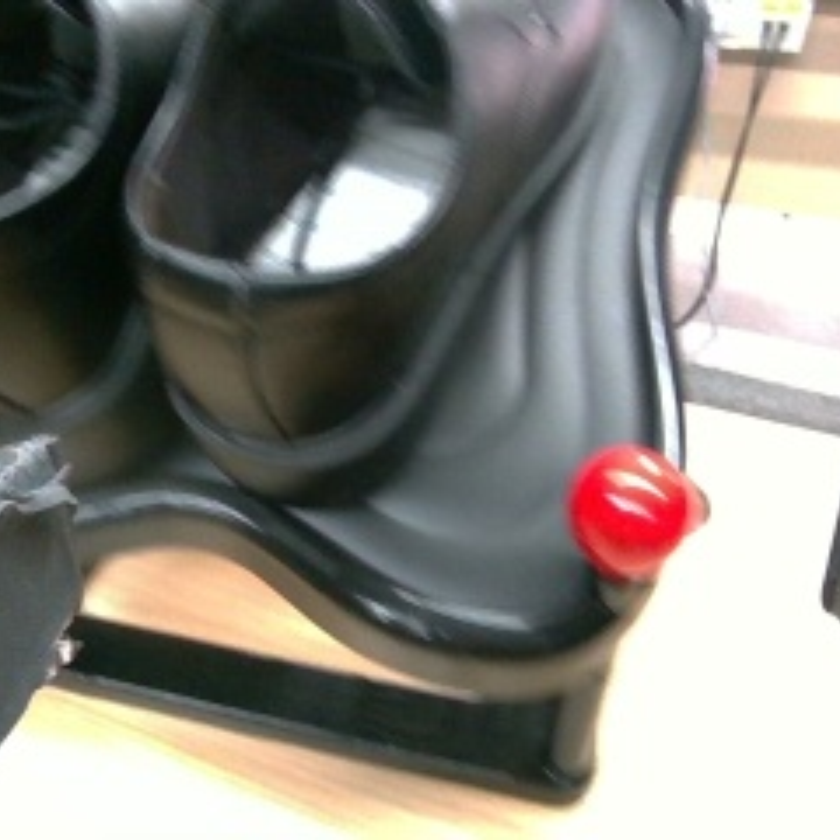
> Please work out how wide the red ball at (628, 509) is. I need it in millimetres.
30 mm
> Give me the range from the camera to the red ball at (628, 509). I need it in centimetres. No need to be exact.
18 cm
